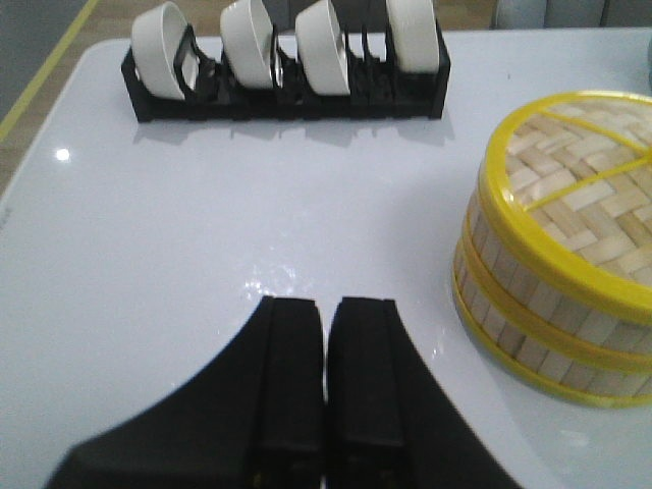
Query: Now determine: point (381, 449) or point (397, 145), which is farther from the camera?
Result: point (397, 145)
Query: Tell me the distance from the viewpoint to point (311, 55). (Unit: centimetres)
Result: 61
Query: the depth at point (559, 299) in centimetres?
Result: 34
